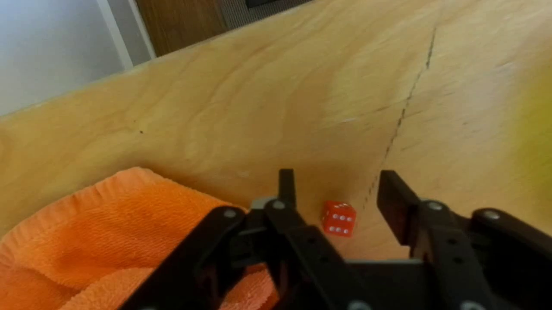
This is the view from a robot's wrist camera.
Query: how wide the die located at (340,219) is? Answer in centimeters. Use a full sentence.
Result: Edge to edge, the die located at (340,219) spans 1.8 centimeters.
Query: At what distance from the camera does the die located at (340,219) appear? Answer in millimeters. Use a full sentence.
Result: The die located at (340,219) sits 169 millimeters from the camera.
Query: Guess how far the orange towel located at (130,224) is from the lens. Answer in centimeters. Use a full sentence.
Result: Looking through the camera, the orange towel located at (130,224) is about 17.1 centimeters away.
